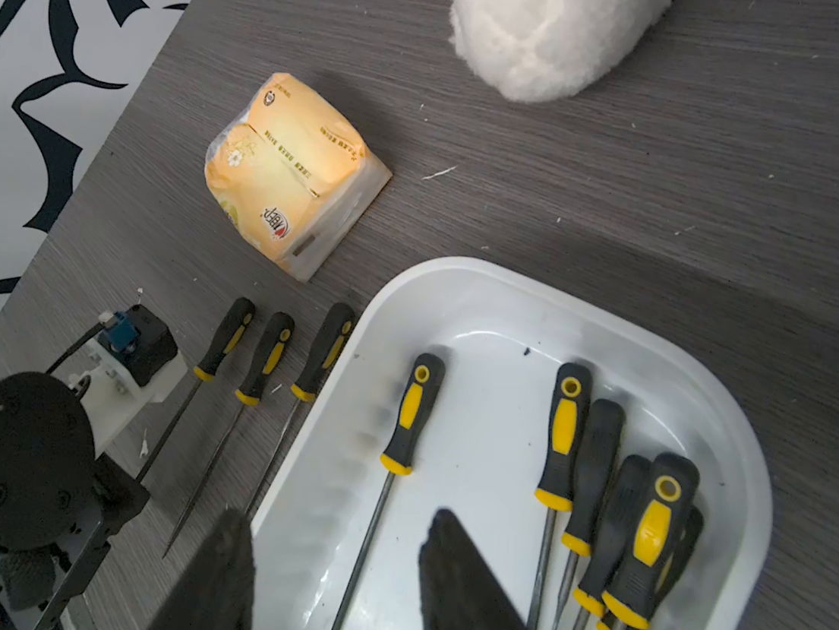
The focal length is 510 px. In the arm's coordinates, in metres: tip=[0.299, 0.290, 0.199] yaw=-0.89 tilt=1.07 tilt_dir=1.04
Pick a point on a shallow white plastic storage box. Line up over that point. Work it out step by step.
Shallow white plastic storage box: at (506, 327)
Where the gripper would land: (555, 541)
Gap right in the image ≈ -0.009 m
Gap up in the image ≈ 0.092 m
Image right, in the arm's axes = (cos(yaw), sin(yaw)) = (cos(-0.89), sin(-0.89)) = (0.629, -0.777)
Image up, in the arm's axes = (-sin(yaw), cos(yaw)) = (0.777, 0.629)
Move = gap right × image right + gap up × image up = -0.009 × (0.629, -0.777) + 0.092 × (0.777, 0.629) = (0.066, 0.065) m
Goal = tip + move = (0.299, 0.290) + (0.066, 0.065) = (0.365, 0.355) m
Length of the move = √(0.066² + 0.065²) = 0.093 m
Lined up before the move (within 0.02 m)? 0.093 ≥ 0.02, so no
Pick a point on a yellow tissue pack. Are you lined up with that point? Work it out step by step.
Yellow tissue pack: at (293, 172)
Where the gripper would land: (555, 541)
Gap right in the image ≈ -0.129 m
Gap up in the image ≈ 0.206 m
Image right, in the arm's axes = (cos(yaw), sin(yaw)) = (cos(-0.89), sin(-0.89)) = (0.629, -0.777)
Image up, in the arm's axes = (-sin(yaw), cos(yaw)) = (0.777, 0.629)
Move = gap right × image right + gap up × image up = -0.129 × (0.629, -0.777) + 0.206 × (0.777, 0.629) = (0.079, 0.230) m
Goal = tip + move = (0.299, 0.290) + (0.079, 0.230) = (0.378, 0.520) m
Length of the move = √(0.079² + 0.230²) = 0.243 m
Lined up (within 0.02 m)? 0.243 ≥ 0.02, so no
